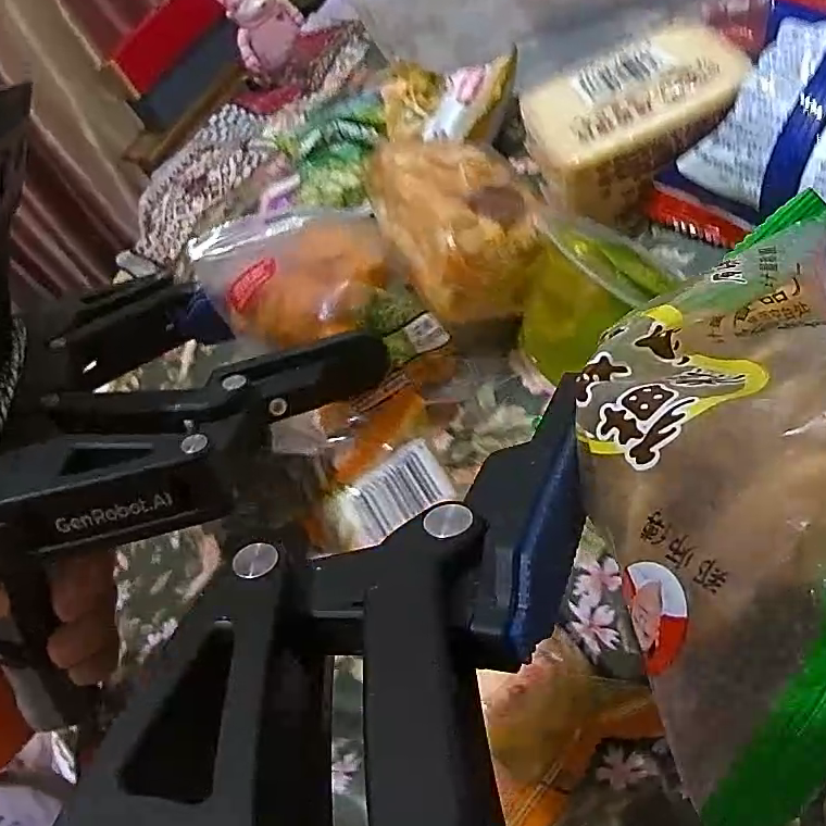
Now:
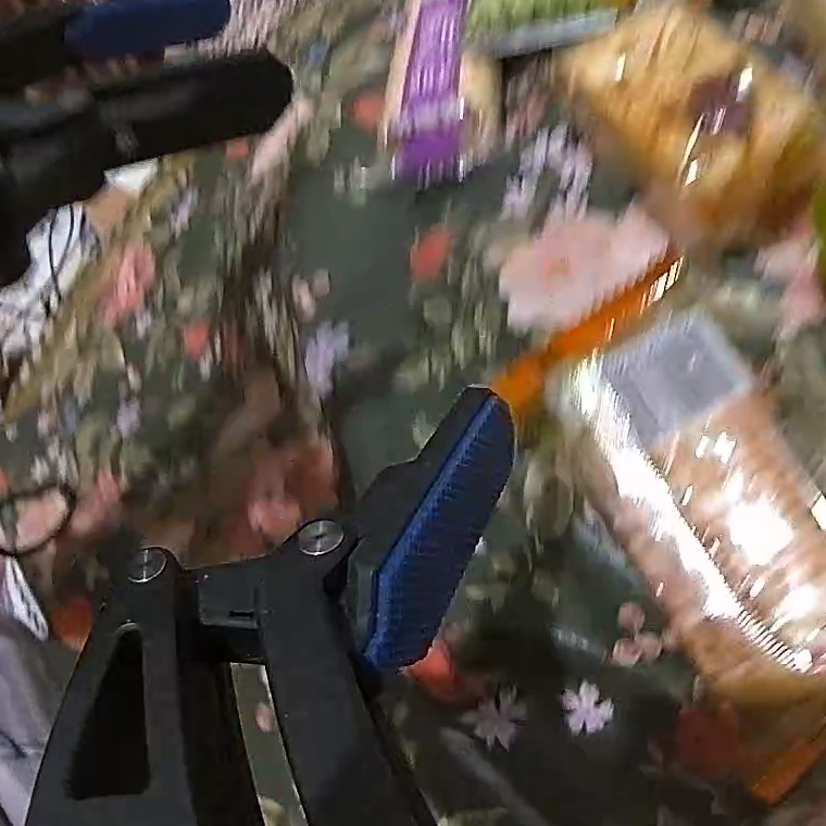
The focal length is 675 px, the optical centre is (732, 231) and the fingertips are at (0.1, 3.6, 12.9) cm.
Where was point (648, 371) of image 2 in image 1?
[380, 493]
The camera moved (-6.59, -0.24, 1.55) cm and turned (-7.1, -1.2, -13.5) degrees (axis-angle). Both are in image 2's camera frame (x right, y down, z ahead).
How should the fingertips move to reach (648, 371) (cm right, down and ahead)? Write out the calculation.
In image 1: (380, 493)
Lens distortion: too large to triangulate
Depth by eye: about 11.4 cm
Right of the camera = (x - centre x) * depth / focal length = (648 - 732) * 11.4 / 675 = -1.4 cm
Down from the camera = (y - centre y) * depth / focal length = (371 - 231) * 11.4 / 675 = 2.4 cm
From the fingertips = (right, down, depth) - fingertips = (-1.4, 2.4, 11.4) - (0.1, 3.6, 12.9) = (-1.5, -1.2, -1.5) cm
Between the fingers? maybe
